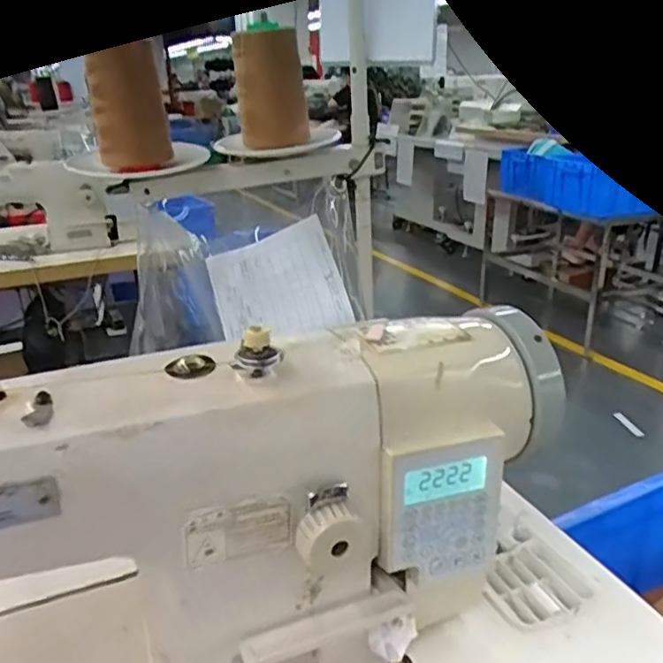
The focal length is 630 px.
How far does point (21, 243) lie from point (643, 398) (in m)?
1.95

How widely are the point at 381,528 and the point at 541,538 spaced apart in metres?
0.22

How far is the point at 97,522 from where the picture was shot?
0.33 metres

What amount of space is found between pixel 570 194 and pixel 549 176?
0.357 ft

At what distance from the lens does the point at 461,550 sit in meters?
0.42

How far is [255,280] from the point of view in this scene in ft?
2.34

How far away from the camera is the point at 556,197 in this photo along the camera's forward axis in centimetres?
240.2

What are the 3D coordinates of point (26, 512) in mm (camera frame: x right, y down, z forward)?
(-153, 91, 317)

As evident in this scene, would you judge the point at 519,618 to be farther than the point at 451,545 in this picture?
Yes

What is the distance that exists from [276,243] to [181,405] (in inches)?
15.19

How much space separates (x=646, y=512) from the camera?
71.7cm

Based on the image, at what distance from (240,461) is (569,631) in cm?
28.3

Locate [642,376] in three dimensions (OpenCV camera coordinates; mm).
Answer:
(1099, 158, 2239)

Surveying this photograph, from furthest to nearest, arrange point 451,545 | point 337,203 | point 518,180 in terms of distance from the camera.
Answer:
point 518,180 → point 337,203 → point 451,545

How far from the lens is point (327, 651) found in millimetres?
425

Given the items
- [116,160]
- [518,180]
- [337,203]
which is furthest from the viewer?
[518,180]

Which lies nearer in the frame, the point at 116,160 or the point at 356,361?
the point at 356,361

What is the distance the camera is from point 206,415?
34.2cm

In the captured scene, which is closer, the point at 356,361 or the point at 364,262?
the point at 356,361

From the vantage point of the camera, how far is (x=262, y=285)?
28.03 inches

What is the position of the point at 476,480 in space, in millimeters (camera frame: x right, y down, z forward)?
(93, 96, 408)

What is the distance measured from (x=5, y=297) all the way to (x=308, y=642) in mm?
1365

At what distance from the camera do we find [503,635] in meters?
0.46
